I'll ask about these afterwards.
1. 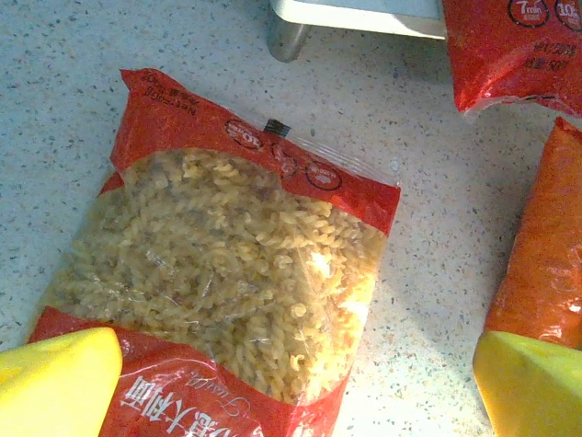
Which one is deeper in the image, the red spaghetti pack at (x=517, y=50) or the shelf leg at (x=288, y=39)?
The shelf leg.
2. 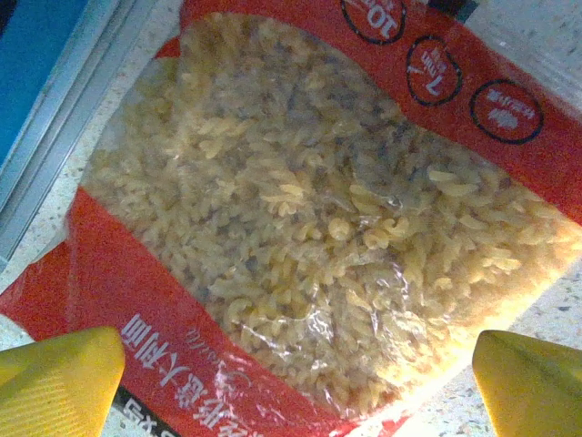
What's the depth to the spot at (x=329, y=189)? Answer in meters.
0.115 m.
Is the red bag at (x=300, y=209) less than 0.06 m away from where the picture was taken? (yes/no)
No.
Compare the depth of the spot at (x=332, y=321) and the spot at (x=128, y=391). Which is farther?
The spot at (x=128, y=391).
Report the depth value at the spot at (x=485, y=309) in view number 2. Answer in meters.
0.116 m.
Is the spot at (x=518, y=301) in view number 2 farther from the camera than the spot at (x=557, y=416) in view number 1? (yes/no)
Yes.
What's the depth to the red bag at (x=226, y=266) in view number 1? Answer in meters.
0.172 m.
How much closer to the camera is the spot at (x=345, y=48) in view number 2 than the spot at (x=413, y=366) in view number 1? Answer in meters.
0.122 m.
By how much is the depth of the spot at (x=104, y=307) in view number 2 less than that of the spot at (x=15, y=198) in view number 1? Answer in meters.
0.044 m.
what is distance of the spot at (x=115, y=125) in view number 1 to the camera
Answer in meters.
0.211 m.
